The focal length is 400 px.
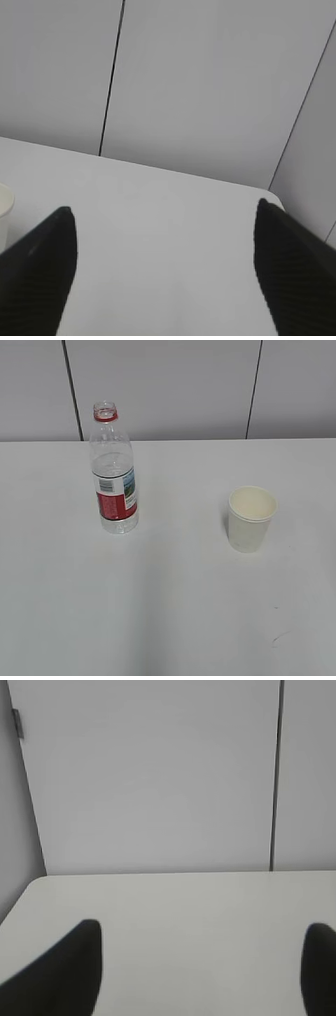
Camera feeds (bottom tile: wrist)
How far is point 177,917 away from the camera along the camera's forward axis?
1.908ft

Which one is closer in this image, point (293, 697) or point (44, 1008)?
point (44, 1008)

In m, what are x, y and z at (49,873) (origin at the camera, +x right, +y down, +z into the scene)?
(-0.208, 0.045, 0.725)

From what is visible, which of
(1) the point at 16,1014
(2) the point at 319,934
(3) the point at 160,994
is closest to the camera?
(1) the point at 16,1014

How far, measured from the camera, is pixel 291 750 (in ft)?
1.961

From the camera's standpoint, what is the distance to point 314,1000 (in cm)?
10.7

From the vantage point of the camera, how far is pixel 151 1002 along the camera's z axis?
44.8 centimetres

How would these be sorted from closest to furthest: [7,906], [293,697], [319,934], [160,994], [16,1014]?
[16,1014] < [319,934] < [160,994] < [293,697] < [7,906]

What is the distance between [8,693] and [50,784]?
142 millimetres

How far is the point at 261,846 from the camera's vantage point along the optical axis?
2.225 feet

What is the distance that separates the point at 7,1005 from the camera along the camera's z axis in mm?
78

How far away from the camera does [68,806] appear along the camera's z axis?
662 mm

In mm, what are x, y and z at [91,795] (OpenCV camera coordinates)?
(-123, -85, 650)

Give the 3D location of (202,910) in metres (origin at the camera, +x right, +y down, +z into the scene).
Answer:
(0.052, 0.093, 0.594)

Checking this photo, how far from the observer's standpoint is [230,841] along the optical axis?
677 mm

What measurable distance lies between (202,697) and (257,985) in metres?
0.396

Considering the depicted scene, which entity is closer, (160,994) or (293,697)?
(160,994)

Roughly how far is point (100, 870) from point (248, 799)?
0.944ft

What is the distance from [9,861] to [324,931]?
1.970ft

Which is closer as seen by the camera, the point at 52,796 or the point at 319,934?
the point at 319,934

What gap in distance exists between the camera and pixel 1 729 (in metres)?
0.582

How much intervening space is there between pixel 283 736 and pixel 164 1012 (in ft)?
1.365

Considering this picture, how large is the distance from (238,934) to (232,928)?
0.014 m
